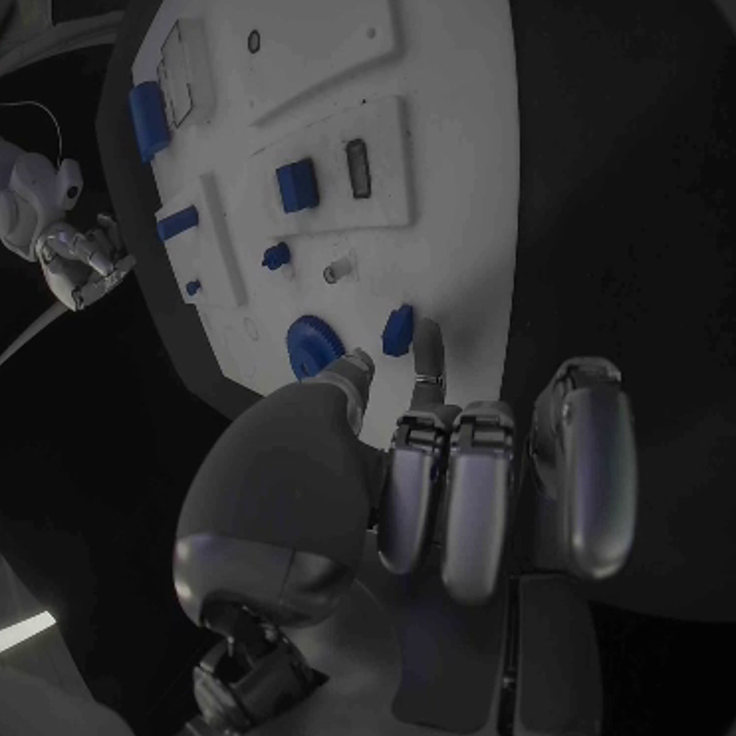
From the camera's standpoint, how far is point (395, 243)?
0.448 ft

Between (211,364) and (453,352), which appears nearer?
(453,352)

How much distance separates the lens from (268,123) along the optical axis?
5.42 inches

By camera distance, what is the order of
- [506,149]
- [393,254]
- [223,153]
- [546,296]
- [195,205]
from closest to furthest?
[506,149] → [546,296] → [393,254] → [223,153] → [195,205]

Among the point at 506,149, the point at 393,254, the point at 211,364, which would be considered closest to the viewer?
the point at 506,149

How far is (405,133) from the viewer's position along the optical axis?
103 millimetres

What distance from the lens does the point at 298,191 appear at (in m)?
0.13

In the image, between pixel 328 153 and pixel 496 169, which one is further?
pixel 328 153

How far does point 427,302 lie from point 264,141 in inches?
5.26

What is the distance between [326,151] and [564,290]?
5.03 inches

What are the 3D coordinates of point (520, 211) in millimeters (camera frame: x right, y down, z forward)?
(66, -55, 99)

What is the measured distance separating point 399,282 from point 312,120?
8.9 cm

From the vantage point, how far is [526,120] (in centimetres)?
8.1

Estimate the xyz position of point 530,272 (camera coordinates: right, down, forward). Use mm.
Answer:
(75, -36, 109)

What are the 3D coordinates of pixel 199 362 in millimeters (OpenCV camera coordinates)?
(-295, -10, 421)

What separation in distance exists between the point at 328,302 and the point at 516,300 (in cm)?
12.0

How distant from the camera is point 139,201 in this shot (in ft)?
0.96

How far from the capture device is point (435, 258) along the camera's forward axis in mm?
128

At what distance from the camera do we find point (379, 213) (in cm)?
12.5

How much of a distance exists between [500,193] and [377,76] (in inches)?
2.77

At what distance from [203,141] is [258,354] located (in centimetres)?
17.7

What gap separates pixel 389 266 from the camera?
0.476 ft
